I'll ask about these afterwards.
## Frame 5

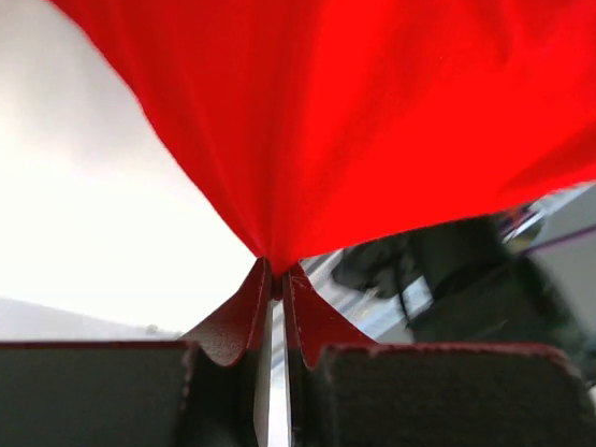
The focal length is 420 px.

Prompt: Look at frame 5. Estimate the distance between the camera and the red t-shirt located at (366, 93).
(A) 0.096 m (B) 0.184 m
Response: (B) 0.184 m

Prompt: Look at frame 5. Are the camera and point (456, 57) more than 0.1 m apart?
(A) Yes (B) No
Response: (A) Yes

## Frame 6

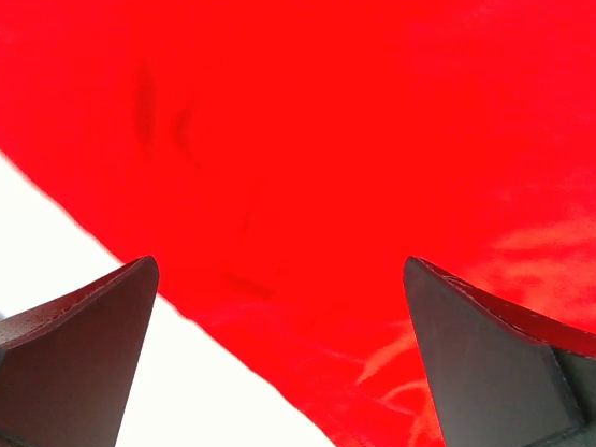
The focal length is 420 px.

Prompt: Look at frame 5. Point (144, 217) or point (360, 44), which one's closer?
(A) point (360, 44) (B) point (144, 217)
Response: (A) point (360, 44)

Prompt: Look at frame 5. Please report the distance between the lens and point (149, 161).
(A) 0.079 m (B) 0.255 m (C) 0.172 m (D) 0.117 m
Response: (B) 0.255 m

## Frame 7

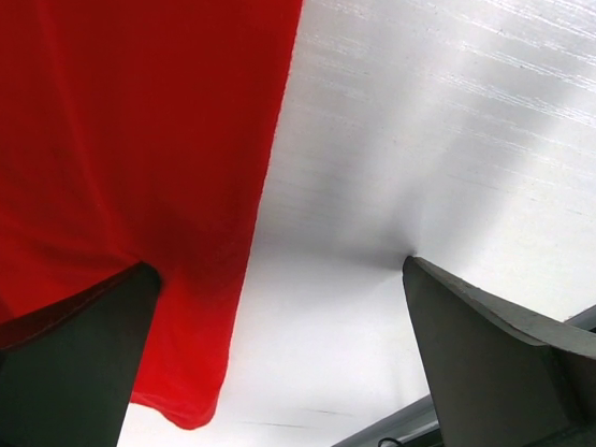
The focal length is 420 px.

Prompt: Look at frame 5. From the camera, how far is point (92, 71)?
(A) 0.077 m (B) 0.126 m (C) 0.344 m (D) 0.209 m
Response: (D) 0.209 m

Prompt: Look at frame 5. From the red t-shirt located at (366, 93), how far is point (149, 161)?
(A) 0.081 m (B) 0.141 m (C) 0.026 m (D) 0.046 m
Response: (B) 0.141 m

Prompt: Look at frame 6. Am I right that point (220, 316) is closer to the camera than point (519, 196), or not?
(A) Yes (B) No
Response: (B) No

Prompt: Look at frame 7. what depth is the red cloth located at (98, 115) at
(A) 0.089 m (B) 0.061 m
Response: (A) 0.089 m

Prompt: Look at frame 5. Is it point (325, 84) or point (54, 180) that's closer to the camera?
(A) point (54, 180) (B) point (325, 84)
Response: (B) point (325, 84)

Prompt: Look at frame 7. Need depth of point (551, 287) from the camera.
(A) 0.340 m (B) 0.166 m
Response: (B) 0.166 m

